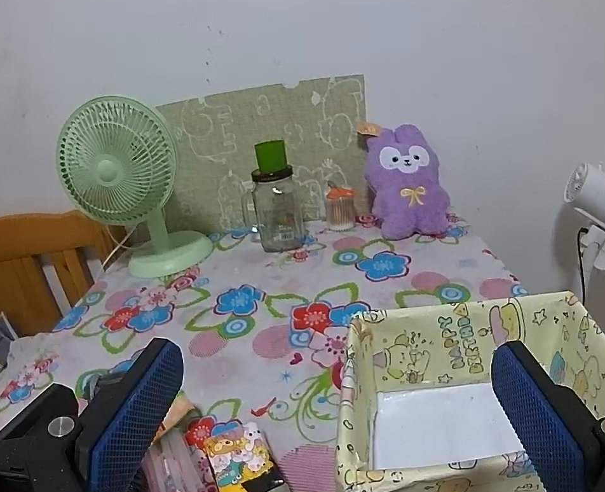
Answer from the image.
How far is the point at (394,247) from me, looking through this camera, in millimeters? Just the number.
637

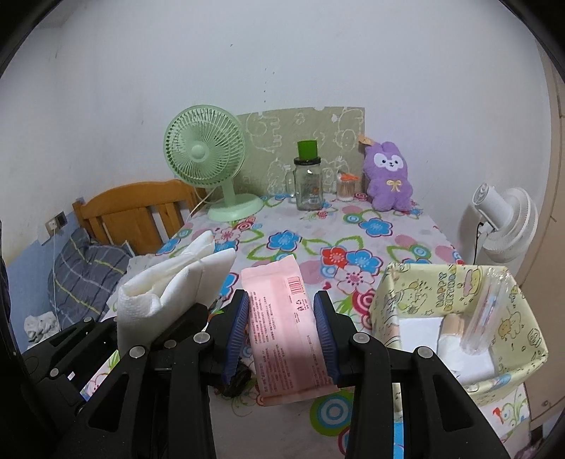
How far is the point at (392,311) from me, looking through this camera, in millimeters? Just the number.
168

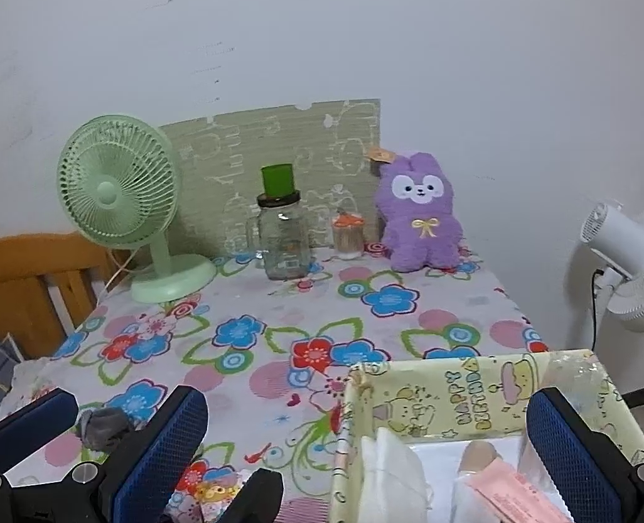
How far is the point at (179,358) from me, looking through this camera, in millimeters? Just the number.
473

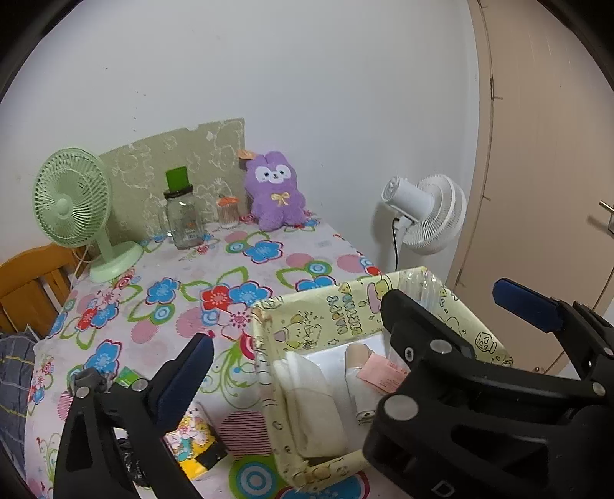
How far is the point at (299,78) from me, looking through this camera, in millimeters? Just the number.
501

